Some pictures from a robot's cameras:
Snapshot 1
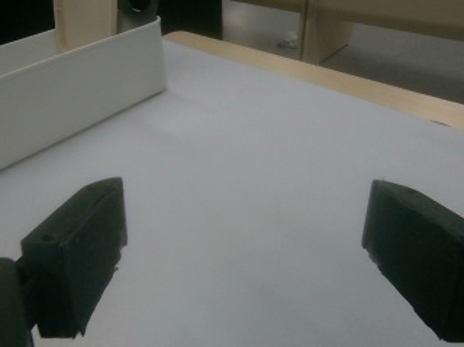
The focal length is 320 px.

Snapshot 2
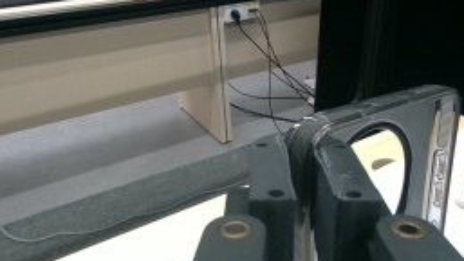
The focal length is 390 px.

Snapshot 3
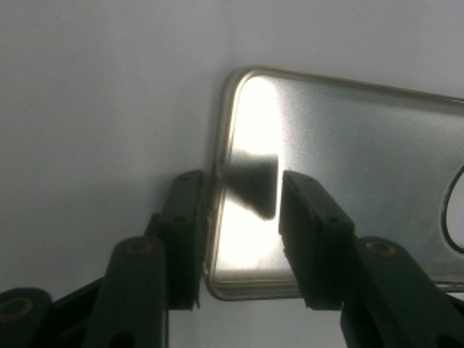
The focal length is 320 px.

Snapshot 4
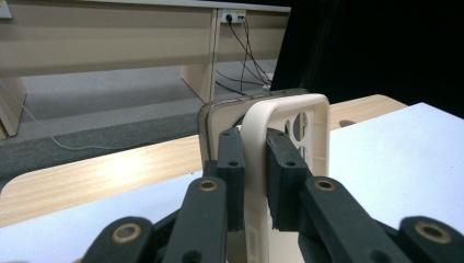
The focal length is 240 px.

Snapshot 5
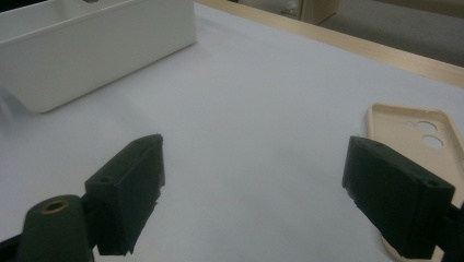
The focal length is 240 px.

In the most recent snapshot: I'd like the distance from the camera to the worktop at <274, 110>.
roughly 28.4 cm
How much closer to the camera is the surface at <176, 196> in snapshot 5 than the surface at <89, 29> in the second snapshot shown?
127.7 cm
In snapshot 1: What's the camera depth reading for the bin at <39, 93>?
roughly 31.6 cm
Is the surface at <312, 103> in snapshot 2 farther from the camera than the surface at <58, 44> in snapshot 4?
yes
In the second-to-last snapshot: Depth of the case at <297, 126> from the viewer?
roughly 13.8 cm
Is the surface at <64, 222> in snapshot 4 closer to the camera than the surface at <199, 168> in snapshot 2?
yes
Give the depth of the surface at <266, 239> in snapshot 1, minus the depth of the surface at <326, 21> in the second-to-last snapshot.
-103.3 cm
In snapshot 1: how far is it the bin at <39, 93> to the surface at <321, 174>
roughly 29.7 cm
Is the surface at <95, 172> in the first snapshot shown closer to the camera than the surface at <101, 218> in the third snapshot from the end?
no
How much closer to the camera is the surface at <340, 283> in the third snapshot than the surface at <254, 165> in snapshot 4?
2.3 cm
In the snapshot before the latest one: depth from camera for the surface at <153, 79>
roughly 211.4 cm
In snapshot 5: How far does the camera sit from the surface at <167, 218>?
roughly 20.1 cm
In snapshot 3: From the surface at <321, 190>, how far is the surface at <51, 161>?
roughly 7.9 cm
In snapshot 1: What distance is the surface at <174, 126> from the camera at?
roughly 37.5 cm
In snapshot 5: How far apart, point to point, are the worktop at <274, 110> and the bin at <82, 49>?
roughly 24.3 cm
